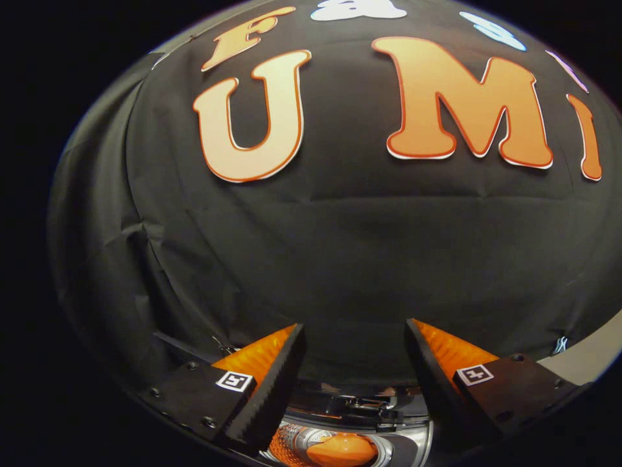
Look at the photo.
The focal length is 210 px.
Question: In terms of distance to the camera, which is greater: pixel <465, 221> or pixel <276, 154>? Answer in a sentence.
Answer: Pixel <276, 154> is farther.

Question: Camera-wise, pixel <354, 349> or pixel <357, 311>, which is closer? Answer in a sentence.
Answer: Pixel <357, 311> sits closer.

Question: How much is the distance from pixel <357, 311> to pixel <354, 349>? No need to be exact. Tell me briefly.
Answer: Estimated: 9 inches.

Question: Find the distance between pixel <289, 189> and the camera. No need to be exact. Tell me briefly.
Answer: Roughly 16 inches.

Question: depth of pixel <318, 296>
No need to be exact. Answer in a sentence.
Answer: Its depth is about 20 inches.

Question: how far away is pixel <276, 154> from pixel <318, 296>
No need to be exact. Tell me briefly.
Answer: Somewhere around 15 inches.

Question: What's the depth of pixel <197, 338> in this frame? No need to be exact. Tell me briefly.
Answer: Approximately 25 inches.

